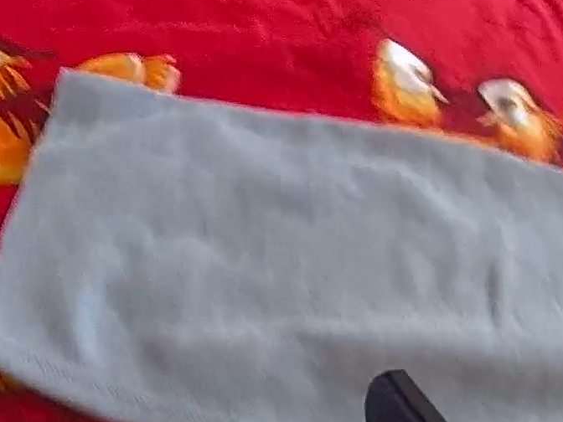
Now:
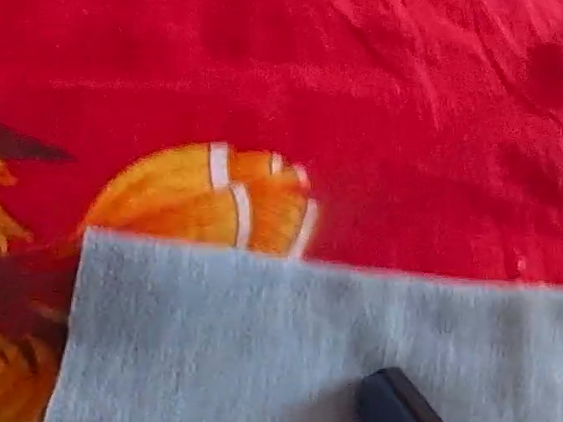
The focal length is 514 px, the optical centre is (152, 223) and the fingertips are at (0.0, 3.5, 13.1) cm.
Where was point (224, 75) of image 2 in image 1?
[139, 25]
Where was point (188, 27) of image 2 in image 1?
[123, 4]
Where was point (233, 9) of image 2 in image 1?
out of view
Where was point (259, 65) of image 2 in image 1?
[159, 20]
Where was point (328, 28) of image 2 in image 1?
[203, 3]
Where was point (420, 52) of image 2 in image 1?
[261, 14]
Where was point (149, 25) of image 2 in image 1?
[101, 3]
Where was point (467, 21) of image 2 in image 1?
out of view
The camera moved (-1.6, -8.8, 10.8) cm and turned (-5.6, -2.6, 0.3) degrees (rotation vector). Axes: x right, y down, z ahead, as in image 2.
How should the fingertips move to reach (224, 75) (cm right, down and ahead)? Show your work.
Same point in image 1: (139, 25)
Lens distortion: too large to triangulate
Depth: about 14.0 cm
Right of the camera: about 2.0 cm
Down from the camera: about -4.2 cm
From the fingertips = (right, down, depth) - fingertips = (2.0, -4.2, 14.0) - (0.0, 3.5, 13.1) = (2.0, -7.7, 0.9) cm
If I closed now, would that point be between the fingertips? no
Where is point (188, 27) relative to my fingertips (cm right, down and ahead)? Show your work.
Same point in image 1: (123, 4)
Lens distortion: too large to triangulate
Depth: about 15.1 cm
Right of the camera: about 1.1 cm
Down from the camera: about -6.1 cm
From the fingertips = (right, down, depth) - fingertips = (1.1, -6.1, 15.1) - (0.0, 3.5, 13.1) = (1.1, -9.6, 2.0) cm
If I closed now, would that point be between the fingertips? no
